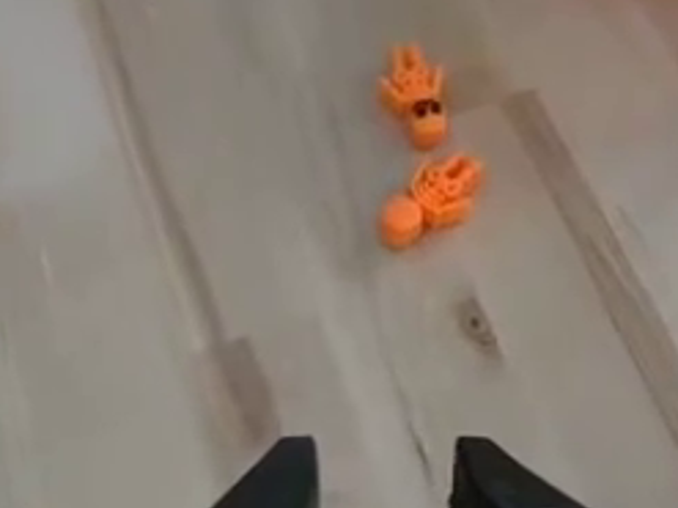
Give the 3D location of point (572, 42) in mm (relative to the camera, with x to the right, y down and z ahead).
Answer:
(74, -67, 295)

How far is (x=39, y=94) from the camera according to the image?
0.30 metres

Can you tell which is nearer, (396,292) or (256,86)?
(396,292)

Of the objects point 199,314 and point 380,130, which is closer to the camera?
point 199,314

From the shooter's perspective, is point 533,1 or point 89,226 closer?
point 89,226

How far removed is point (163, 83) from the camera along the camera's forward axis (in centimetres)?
30.0

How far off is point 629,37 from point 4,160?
0.671ft

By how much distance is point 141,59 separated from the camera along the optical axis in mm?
306

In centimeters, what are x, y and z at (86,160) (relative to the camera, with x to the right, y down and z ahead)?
(-8.1, -2.9, 28.9)

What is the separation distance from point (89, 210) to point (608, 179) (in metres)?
0.16

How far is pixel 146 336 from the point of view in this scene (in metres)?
0.26

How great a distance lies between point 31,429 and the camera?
24.8cm

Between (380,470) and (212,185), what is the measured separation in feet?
0.34

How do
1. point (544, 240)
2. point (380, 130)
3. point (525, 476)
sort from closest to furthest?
point (525, 476)
point (544, 240)
point (380, 130)

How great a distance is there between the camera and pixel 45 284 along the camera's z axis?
26.9 cm

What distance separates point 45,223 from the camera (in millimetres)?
279

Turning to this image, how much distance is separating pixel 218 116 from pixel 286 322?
0.08m

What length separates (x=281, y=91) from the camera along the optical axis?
29.5 centimetres

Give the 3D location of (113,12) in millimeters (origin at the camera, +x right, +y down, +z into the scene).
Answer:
(-78, -83, 316)

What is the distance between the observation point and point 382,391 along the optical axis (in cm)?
24.5

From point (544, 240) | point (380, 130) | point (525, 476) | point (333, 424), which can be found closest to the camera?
point (525, 476)

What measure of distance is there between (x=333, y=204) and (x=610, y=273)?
0.273ft
